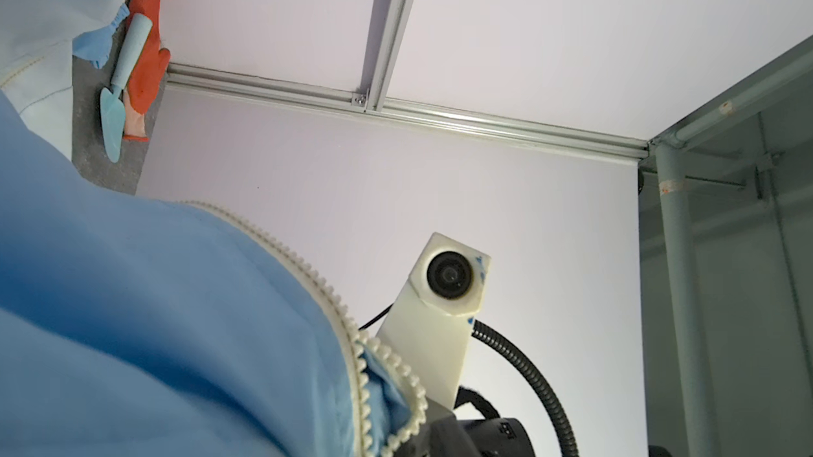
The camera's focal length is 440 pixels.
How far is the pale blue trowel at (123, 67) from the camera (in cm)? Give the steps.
True size ~ 17.9 cm
Edge pixels: (105, 146), (137, 13)
Apparent size = sqrt((137 - 105)**2 + (146 - 13)**2) = 137 px
Depth = focal length * true size / apparent size = 440 * 17.9 / 137 = 57.5 cm
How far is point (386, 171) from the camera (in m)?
0.826
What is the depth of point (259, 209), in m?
0.792
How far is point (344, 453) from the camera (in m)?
0.083
